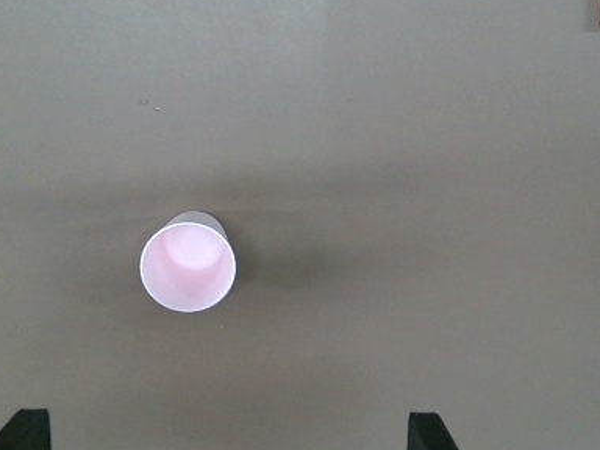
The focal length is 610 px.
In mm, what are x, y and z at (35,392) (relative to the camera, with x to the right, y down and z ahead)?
(-259, 164, 586)

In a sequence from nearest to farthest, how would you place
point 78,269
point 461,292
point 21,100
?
1. point 21,100
2. point 78,269
3. point 461,292

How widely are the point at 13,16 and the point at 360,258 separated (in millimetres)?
379

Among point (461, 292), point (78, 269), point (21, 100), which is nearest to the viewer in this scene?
point (21, 100)

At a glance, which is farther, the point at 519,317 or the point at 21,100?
the point at 519,317

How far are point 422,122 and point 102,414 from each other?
0.421 metres

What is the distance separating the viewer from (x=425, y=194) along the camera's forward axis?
0.577 meters

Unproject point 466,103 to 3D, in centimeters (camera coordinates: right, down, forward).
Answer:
(15.2, -11.1, 55.9)

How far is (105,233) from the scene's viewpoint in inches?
21.81

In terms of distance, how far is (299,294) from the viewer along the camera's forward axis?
589mm

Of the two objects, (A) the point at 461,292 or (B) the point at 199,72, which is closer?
(B) the point at 199,72

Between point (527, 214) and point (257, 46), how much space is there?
0.303m

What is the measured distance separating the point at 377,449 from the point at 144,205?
34.6 centimetres

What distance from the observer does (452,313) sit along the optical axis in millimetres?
610

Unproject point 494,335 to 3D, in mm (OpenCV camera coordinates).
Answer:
(194, 110, 621)

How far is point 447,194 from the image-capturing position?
57.9 centimetres

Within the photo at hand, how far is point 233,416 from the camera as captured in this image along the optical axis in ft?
2.015

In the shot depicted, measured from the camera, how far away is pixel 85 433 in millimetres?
602

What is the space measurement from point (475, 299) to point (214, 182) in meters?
0.281

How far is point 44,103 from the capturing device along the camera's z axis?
51.9 centimetres

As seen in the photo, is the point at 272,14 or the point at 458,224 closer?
the point at 272,14

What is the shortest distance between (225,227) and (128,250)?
9.3 cm

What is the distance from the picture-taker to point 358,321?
0.602 metres
